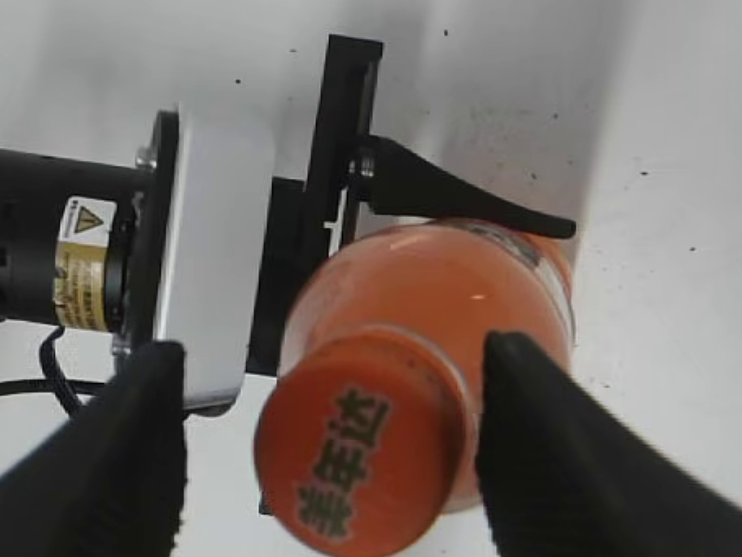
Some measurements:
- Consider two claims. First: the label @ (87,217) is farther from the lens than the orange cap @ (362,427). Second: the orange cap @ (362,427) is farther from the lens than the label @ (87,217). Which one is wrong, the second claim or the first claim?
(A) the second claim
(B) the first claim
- A
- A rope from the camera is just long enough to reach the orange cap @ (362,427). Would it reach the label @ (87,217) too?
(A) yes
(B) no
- B
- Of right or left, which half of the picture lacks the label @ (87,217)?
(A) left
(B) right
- B
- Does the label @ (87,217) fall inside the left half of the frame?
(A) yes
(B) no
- A
